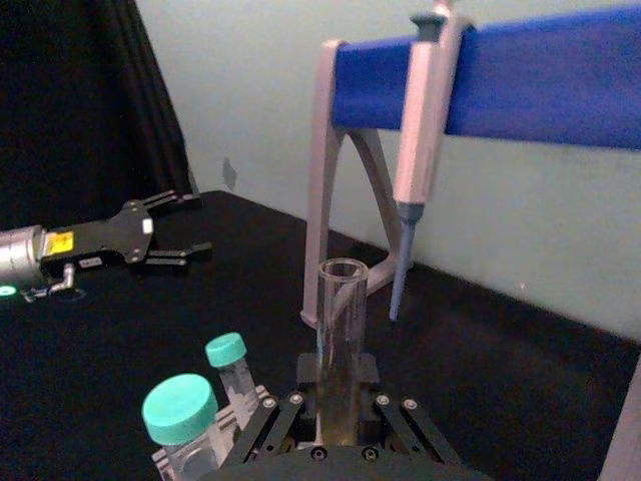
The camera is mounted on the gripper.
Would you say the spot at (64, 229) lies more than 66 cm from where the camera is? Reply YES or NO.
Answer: NO
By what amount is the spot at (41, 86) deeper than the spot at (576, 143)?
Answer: 60 cm
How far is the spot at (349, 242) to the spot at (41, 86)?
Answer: 74 cm
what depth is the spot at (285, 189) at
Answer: 71 cm
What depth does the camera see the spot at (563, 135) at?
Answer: 21 cm
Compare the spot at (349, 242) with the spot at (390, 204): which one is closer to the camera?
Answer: the spot at (390, 204)
